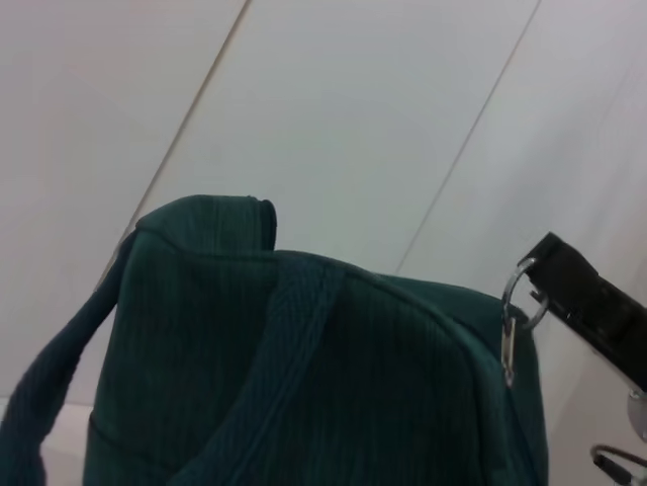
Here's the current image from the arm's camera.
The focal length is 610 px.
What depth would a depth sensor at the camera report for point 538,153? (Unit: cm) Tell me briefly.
About 85.7 cm.
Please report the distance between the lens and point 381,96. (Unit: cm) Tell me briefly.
Approximately 58.4 cm.
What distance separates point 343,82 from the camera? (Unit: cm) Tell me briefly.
I'd say 54.2 cm.
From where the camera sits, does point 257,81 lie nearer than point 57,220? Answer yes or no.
No.
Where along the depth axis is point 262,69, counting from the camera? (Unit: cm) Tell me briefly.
47.7 cm, roughly.
